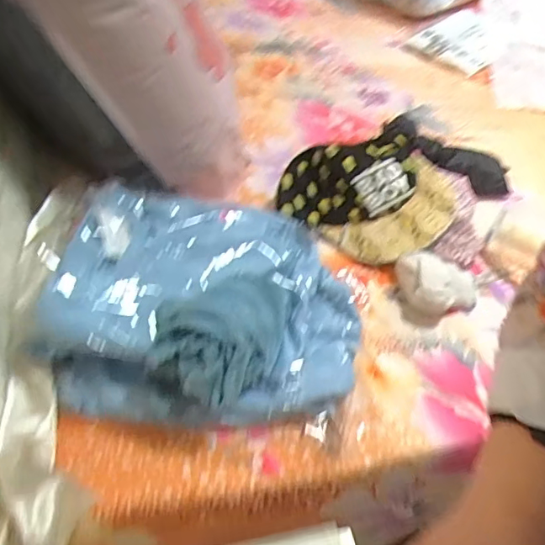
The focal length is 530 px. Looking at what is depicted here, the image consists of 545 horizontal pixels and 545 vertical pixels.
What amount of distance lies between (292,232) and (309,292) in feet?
0.35

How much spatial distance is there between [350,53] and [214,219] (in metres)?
0.78

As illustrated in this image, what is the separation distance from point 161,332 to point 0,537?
22.0cm

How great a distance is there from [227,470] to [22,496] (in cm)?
18.4

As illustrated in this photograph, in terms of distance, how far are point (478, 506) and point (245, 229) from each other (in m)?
0.44

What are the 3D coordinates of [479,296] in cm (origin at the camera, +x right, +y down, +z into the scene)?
(28.1, 3.3, 72.5)

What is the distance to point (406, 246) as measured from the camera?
73.9 centimetres

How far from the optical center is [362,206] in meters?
0.77

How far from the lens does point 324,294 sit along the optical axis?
2.161 ft

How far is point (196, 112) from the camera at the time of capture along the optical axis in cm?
72.8

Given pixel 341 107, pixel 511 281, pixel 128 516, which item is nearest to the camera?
pixel 128 516

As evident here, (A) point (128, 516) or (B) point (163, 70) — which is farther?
(B) point (163, 70)

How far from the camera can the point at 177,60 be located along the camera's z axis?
681mm

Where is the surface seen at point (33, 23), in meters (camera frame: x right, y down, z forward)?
(-0.269, -0.279, 0.599)

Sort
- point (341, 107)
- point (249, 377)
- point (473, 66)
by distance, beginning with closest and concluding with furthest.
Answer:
point (249, 377) → point (341, 107) → point (473, 66)

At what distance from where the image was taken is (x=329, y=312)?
64.6 centimetres

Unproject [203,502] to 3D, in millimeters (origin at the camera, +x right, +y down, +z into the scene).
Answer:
(-66, 221, 514)

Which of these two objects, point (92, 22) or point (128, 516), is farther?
point (92, 22)

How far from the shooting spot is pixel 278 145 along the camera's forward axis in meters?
0.96

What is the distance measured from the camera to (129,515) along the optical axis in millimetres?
497

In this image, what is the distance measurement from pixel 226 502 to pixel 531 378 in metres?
0.32

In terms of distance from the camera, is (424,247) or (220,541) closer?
(220,541)

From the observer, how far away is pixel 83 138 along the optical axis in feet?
2.48
